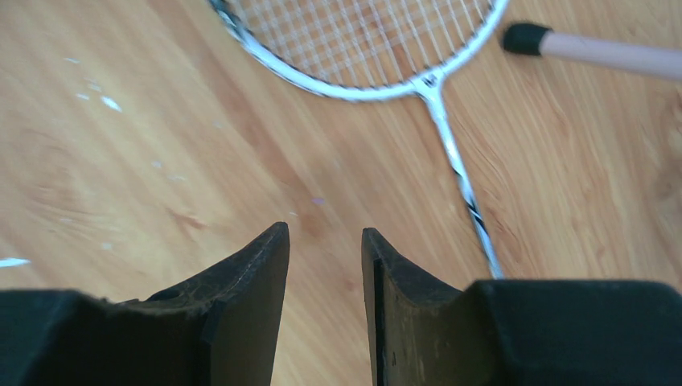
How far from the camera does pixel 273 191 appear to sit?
20.9 centimetres

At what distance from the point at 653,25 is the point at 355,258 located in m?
0.277

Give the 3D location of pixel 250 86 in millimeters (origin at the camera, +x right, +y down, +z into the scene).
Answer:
(-50, -60, 196)

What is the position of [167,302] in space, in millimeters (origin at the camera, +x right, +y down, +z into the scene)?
(-33, 22, 67)

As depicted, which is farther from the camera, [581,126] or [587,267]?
[587,267]

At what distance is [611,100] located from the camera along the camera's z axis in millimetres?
255

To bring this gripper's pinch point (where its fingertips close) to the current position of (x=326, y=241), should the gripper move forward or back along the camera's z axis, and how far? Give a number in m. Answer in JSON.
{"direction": "forward", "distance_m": 0.073}

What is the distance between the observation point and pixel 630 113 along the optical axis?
0.858 feet

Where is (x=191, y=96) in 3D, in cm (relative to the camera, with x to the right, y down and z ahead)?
(-8.1, -5.2, 19.0)

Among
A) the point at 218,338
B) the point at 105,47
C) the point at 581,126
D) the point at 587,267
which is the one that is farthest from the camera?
the point at 587,267

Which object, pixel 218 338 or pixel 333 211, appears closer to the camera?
pixel 218 338

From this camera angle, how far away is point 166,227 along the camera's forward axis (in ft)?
0.653

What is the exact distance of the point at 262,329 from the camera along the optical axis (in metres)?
0.101

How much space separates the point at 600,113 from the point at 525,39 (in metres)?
0.100

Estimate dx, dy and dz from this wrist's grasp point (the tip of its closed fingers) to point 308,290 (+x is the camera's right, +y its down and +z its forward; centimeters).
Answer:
(-1.3, 4.7, 7.6)

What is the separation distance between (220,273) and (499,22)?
9.10 inches

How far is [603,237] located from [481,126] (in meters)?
0.149

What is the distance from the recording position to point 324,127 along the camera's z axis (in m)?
0.210

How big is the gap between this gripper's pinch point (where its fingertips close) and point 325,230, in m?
0.072

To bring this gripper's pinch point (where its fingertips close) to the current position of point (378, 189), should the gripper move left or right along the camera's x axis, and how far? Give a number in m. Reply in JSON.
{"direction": "right", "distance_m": 0.032}

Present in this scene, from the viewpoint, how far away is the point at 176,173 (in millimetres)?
195

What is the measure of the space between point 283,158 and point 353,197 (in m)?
0.051

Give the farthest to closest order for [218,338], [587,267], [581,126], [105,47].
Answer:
[587,267]
[581,126]
[105,47]
[218,338]

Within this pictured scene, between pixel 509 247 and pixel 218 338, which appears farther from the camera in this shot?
pixel 509 247

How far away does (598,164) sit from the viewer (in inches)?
10.33

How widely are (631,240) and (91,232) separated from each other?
0.393 m

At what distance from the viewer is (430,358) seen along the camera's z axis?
4.6cm
